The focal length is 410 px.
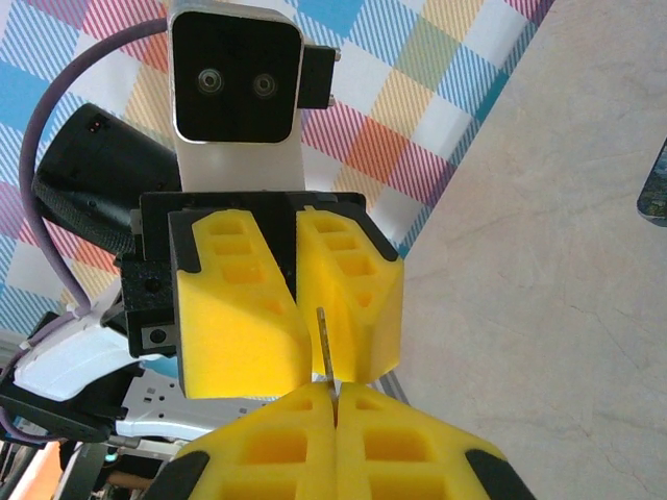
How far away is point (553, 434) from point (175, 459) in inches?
15.23

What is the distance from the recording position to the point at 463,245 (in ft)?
1.910

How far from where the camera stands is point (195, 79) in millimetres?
136

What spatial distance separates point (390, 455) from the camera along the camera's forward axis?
72 millimetres

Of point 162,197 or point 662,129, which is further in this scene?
point 662,129

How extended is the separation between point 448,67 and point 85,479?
3.701ft

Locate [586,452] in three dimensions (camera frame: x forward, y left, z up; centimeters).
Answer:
(32.4, -20.6, -16.1)

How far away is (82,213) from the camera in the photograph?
0.208 m

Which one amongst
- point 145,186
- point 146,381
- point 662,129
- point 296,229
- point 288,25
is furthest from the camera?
point 146,381

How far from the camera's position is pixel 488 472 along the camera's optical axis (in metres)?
0.057

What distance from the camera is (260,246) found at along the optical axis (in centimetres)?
11.7

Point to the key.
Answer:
(324, 349)

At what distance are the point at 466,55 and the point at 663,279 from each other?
0.509 metres

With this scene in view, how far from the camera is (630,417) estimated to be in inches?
12.03

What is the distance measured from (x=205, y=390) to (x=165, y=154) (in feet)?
0.521

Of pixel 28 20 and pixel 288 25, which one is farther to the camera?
pixel 28 20

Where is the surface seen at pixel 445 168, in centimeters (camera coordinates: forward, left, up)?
(74.9, -21.4, 15.3)

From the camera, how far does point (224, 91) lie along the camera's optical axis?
0.140 metres
